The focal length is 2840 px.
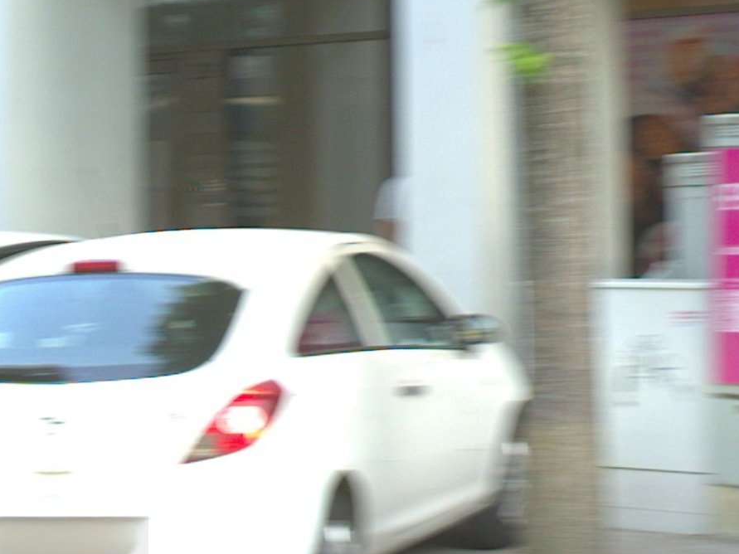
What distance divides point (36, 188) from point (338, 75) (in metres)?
7.32

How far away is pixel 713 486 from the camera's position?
12398mm

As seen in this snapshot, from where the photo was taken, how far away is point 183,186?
21.6m

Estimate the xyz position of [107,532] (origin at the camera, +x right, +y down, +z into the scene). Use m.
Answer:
(-0.88, 0.85, 9.52)

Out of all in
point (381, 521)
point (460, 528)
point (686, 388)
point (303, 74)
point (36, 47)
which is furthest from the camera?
point (303, 74)

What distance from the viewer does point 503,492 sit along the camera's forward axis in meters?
11.8

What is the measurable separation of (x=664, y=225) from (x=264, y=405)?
9043mm

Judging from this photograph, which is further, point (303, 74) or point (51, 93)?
point (303, 74)

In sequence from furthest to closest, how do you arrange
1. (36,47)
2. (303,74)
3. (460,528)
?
(303,74), (36,47), (460,528)

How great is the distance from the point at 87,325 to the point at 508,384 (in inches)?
95.7

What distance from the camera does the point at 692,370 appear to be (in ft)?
41.0

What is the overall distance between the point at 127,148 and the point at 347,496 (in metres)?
8.14

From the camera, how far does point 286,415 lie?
9.58 meters

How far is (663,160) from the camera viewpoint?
18312 mm

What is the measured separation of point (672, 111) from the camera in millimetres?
18163

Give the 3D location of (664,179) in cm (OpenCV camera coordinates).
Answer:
(190, -62, 1831)

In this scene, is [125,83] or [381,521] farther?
[125,83]

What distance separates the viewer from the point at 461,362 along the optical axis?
37.1 feet

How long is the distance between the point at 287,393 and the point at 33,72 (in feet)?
25.7

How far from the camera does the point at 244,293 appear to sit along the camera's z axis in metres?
9.78

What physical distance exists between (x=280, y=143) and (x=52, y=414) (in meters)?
14.1

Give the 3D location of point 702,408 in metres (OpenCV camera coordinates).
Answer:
(1.45, 0.57, 12.45)

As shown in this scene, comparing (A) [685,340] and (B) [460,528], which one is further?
(A) [685,340]
